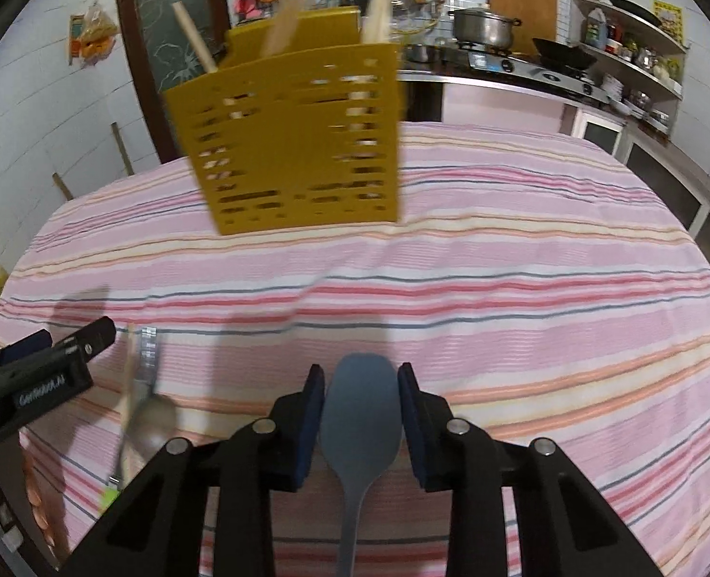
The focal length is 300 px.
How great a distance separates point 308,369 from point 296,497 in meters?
0.064

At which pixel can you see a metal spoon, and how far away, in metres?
(153,423), 0.124 metres

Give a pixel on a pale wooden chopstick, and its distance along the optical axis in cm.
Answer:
(127, 382), 14.1 cm

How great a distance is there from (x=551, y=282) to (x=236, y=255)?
0.733 ft

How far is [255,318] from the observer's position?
16.7 centimetres

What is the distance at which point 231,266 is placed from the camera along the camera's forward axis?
7.80 inches

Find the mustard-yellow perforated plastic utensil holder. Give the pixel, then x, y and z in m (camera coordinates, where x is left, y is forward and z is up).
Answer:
(296, 138), at (0.038, 0.170, 0.096)

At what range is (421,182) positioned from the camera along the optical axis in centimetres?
24.7

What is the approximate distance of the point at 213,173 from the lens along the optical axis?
184 millimetres

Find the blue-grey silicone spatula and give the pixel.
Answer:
(361, 406)

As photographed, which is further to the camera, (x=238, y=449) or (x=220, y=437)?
(x=220, y=437)

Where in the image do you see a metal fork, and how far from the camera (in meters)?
(146,351), 0.156 meters

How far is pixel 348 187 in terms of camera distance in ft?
0.646

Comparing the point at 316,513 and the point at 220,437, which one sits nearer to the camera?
the point at 316,513

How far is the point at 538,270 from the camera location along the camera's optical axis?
17.3cm

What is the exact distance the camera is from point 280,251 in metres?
0.203

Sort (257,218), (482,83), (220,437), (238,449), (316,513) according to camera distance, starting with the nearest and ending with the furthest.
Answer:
(238,449) < (316,513) < (220,437) < (257,218) < (482,83)

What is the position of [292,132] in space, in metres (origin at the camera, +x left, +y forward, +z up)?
(0.040, 0.166, 0.099)

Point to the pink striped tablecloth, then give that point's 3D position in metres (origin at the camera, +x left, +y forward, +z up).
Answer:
(526, 287), at (-0.109, 0.166, 0.001)

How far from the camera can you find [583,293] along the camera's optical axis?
0.157 m

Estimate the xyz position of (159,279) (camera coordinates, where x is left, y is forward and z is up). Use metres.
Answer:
(0.156, 0.198, 0.008)

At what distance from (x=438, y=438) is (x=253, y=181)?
19.3cm
